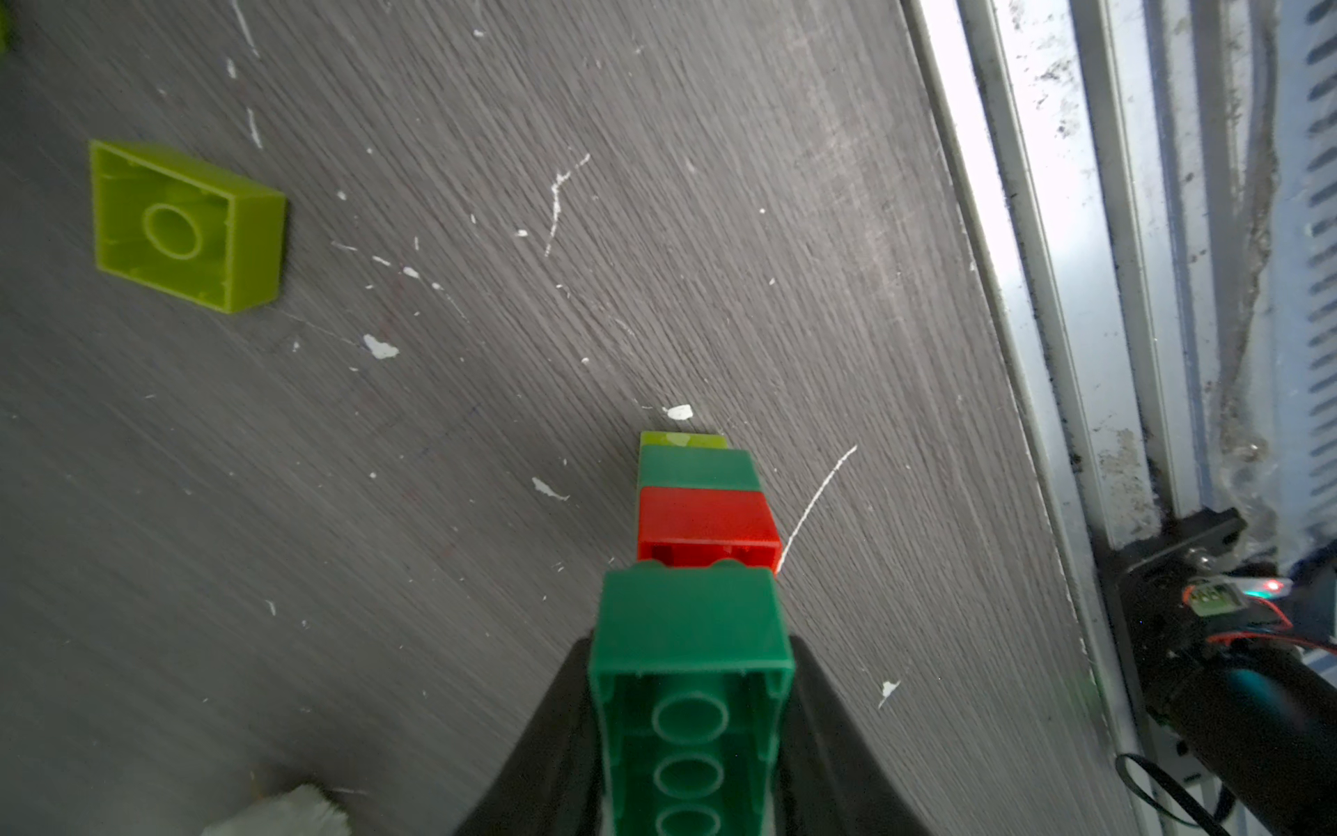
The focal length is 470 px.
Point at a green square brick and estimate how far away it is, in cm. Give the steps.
Pixel: (689, 654)
Endpoints: (594, 698), (787, 698)
Apparent size = 787 − 594 = 193 px
Actual size ≈ 2.9 cm
Depth = focal length × actual size / apparent size = 470 × 2.9 / 193 = 7.1 cm
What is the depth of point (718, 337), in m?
0.17
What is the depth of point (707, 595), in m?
0.09
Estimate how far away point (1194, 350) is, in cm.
17.9
